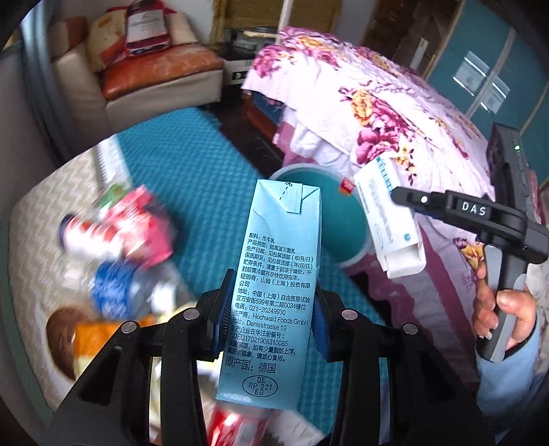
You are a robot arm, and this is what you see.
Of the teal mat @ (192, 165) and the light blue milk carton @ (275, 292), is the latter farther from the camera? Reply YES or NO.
NO
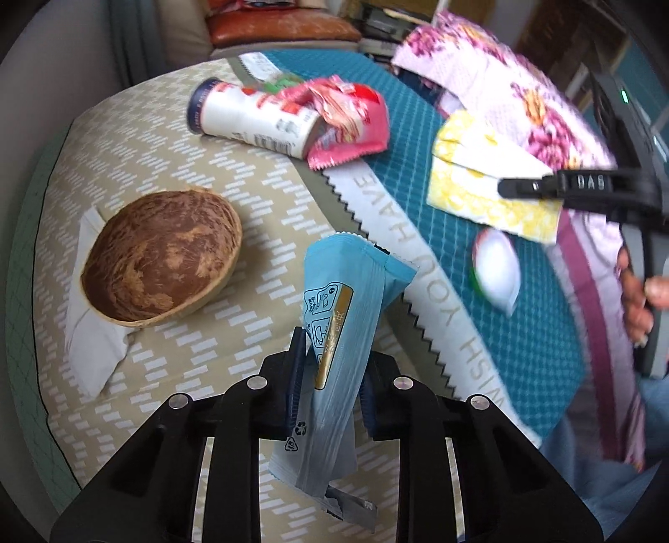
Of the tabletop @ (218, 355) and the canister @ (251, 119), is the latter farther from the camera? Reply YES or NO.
YES
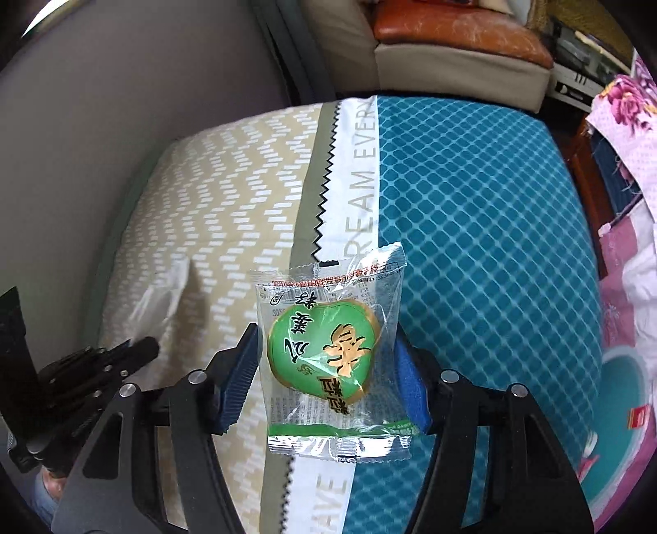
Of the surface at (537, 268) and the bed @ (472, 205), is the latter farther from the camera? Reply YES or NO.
YES
